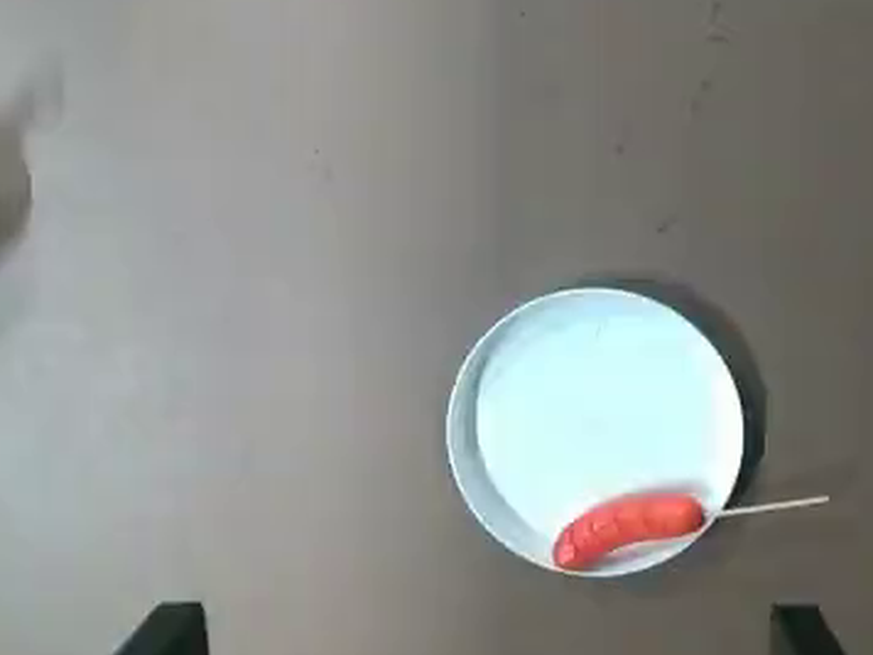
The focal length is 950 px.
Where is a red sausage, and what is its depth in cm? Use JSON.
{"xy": [638, 516], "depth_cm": 58.8}
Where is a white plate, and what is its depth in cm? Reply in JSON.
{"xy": [589, 398], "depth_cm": 60.2}
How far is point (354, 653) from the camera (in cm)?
63.9
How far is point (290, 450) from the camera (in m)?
0.626
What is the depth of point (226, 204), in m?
0.611
